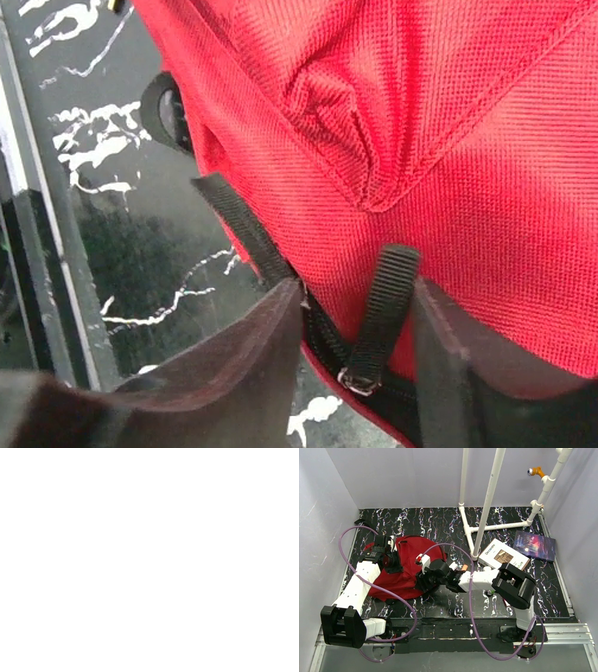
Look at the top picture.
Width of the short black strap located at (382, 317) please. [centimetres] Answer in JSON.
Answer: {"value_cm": 1.1}
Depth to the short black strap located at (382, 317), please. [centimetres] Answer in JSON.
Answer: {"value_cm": 14.0}
